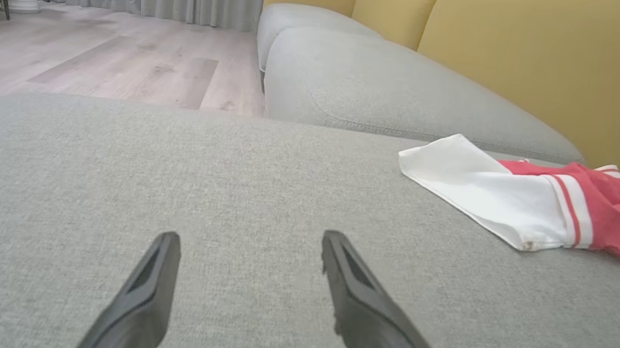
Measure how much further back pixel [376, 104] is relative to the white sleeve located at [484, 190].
Approximately 35.8 cm.
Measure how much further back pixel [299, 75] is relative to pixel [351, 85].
Approximately 14.4 cm.
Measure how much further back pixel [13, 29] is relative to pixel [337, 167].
Approximately 169.7 cm.
